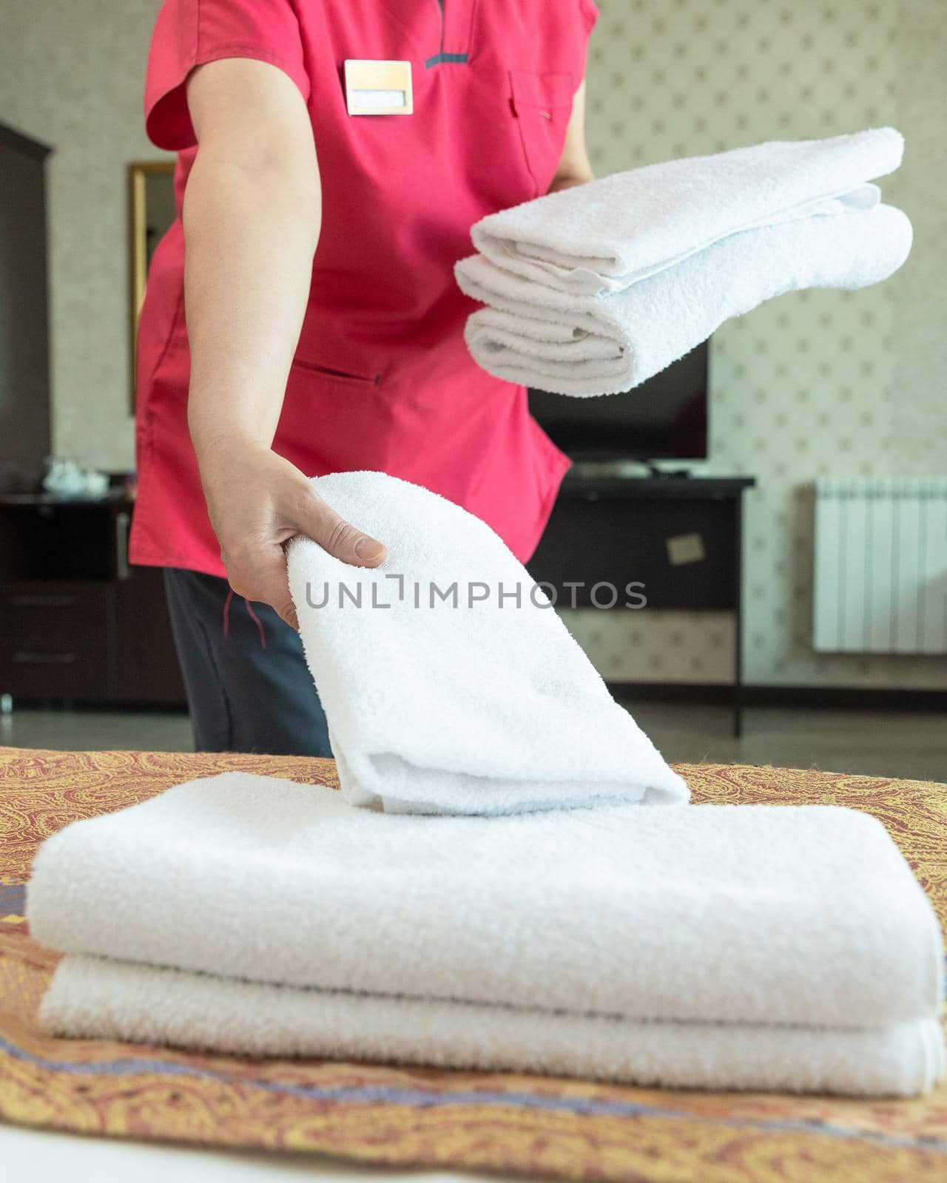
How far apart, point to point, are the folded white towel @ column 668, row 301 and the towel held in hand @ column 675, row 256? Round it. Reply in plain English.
The real-world distance between the folded white towel @ column 668, row 301 and the towel held in hand @ column 675, row 256 is approximately 3 cm.

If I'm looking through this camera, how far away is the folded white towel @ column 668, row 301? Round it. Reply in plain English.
The folded white towel @ column 668, row 301 appears at a camera distance of 114 cm.

